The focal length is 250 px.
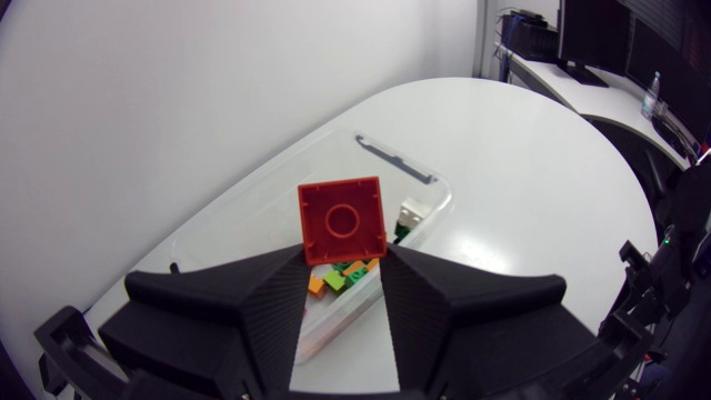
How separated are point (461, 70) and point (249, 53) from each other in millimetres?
1152

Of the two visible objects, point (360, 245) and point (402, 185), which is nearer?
point (360, 245)

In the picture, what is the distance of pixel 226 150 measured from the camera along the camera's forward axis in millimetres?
516

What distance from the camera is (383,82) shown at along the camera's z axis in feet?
2.599

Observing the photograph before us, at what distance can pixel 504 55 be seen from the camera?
1024 mm

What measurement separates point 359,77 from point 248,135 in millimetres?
369

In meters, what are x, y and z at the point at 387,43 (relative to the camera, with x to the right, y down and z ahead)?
(0.134, -0.437, 0.710)

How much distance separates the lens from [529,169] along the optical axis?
0.457 meters

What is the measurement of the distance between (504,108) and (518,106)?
0.063 metres

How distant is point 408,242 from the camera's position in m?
0.205

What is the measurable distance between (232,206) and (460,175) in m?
0.424

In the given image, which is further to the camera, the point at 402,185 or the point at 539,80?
the point at 539,80

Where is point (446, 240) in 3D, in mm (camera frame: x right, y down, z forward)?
(167, 99, 387)

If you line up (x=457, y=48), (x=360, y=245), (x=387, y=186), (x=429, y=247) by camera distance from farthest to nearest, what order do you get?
(x=457, y=48)
(x=429, y=247)
(x=387, y=186)
(x=360, y=245)

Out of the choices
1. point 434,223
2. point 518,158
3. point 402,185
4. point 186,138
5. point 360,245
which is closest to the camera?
point 360,245

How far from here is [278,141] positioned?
612mm

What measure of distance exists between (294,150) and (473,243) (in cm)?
45.2

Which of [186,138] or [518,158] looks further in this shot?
[518,158]

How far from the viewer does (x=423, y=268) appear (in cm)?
7.2

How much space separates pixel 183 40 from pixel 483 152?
66.3 cm

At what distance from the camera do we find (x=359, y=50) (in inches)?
25.49

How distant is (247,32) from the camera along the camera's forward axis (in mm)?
415

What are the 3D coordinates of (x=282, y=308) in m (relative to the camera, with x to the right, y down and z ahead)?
(-0.020, 0.040, 0.070)
